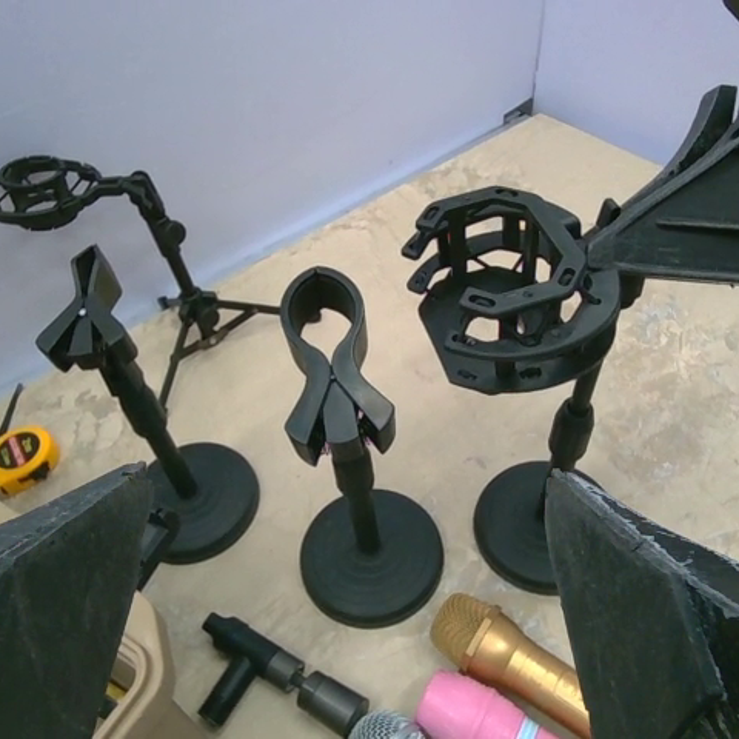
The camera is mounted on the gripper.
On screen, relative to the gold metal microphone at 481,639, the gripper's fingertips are higher.
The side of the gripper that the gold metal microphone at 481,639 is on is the right.
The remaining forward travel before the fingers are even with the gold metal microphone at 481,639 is 7.2 centimeters.
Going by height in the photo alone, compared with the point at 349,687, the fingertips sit higher.
